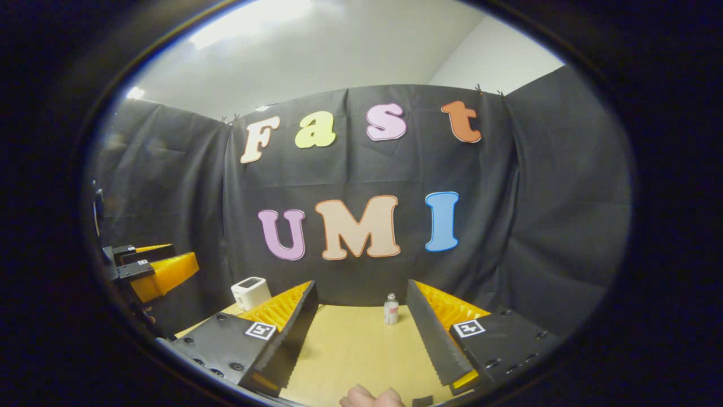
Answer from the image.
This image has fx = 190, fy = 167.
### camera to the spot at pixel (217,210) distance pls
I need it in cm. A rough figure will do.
85

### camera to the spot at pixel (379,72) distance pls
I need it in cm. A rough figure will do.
139

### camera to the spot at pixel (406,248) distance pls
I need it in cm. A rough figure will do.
79

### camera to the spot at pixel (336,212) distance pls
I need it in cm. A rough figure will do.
81

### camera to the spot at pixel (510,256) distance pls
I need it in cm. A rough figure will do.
69

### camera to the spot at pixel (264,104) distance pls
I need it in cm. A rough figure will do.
144

